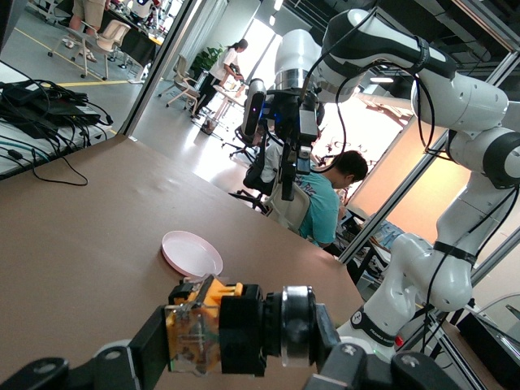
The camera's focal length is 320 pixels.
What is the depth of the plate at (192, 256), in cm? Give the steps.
Real size ~ 18.3 cm
Opposite edges: (163, 241), (221, 270)
Size in pixels = sqrt((221 - 163)**2 + (270 - 241)**2) = 65 px
Distance = focal length * real size / size in pixels = 320 * 18.3 / 65 = 90.1 cm
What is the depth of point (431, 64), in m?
0.553
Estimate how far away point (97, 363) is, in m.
0.107
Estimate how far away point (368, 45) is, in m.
0.520
